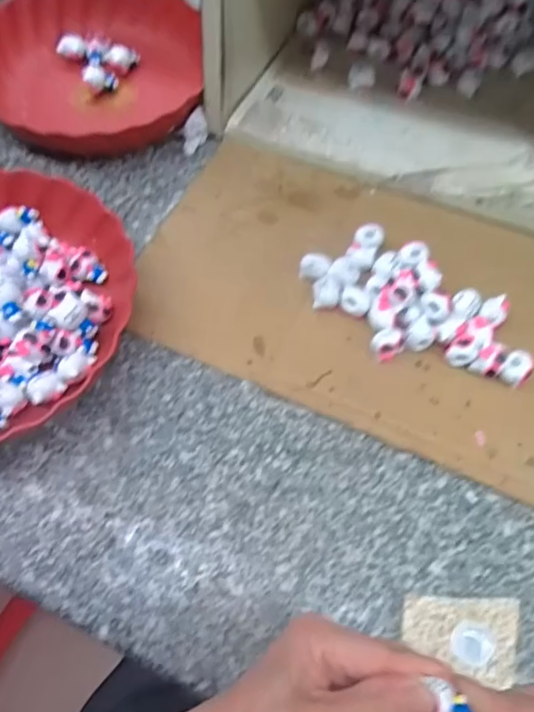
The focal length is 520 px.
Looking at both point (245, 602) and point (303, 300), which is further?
point (303, 300)

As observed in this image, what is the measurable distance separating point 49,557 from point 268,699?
0.189 meters

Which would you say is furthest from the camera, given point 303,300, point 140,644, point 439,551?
point 303,300

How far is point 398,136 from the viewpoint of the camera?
53.5 cm

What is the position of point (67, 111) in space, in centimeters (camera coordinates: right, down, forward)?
(-21.5, -26.2, 56.3)

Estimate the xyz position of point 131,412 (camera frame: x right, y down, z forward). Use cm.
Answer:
(-10.5, 4.4, 39.7)

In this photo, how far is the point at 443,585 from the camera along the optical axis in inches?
13.65

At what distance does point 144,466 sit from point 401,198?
34.3 centimetres

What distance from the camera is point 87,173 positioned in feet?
1.673

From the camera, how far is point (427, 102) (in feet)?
1.854

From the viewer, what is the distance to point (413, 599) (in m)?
0.336

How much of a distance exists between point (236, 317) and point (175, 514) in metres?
0.169

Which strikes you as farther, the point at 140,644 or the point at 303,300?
the point at 303,300

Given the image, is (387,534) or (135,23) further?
(135,23)

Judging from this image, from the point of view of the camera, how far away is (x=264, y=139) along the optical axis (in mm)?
520

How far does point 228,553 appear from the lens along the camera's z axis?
1.151 ft

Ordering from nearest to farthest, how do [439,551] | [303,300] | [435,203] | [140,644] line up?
[140,644] < [439,551] < [303,300] < [435,203]

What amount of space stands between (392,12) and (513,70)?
0.150 meters

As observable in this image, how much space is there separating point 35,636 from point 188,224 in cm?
98.5

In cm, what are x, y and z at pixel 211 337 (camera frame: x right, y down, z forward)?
(-4.6, -1.5, 42.9)

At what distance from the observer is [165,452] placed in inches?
15.10

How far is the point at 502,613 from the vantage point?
0.333m

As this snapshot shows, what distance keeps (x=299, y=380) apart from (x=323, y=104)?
0.320 metres
